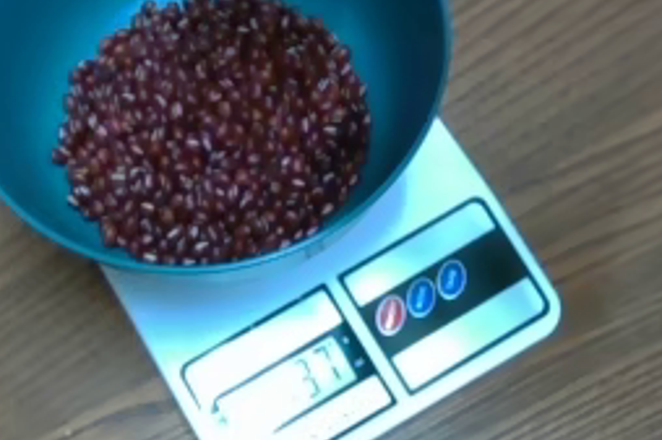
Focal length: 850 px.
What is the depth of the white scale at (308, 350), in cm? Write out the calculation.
Actual span ≈ 15.0 cm
Edges: (176, 394), (498, 208)
Apparent span = √((498 − 176)² + (394 − 208)²) = 372 px
Depth = focal length × actual span / apparent span = 850 × 15.0 / 372 = 34.3 cm
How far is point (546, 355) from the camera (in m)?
0.35
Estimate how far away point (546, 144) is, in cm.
37.1
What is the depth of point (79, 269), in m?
0.37
